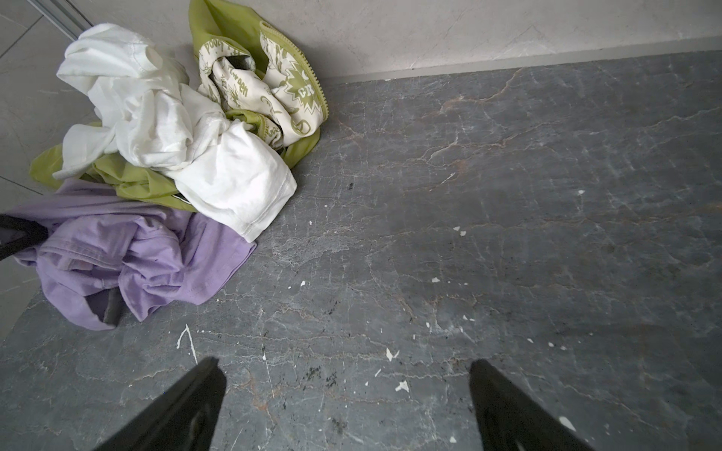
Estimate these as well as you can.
Operator: The white cloth at (166, 127), relative to the gripper: left side or right side? Answer in JSON.
Robot: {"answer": "left"}
Operator: Is the separation between the olive-green cloth at (139, 183) and the tool tip below 200 millimetres? Answer in JSON.
Robot: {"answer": false}
Operator: Lateral offset direction of the lilac cloth at (164, 252) relative to the TCP: left or right? Answer in JSON.
Robot: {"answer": "left"}
Operator: If the hand keeps moving straight where it points, how far until the fingertips are level with the white cloth at (166, 127)? Measure in mm. No need to be exact. Answer in JSON.
Robot: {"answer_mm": 212}
Operator: Would the gripper still be short of the lilac cloth at (164, 252) after advancing 130 millimetres in the direction it points? Answer in JSON.
Robot: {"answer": true}
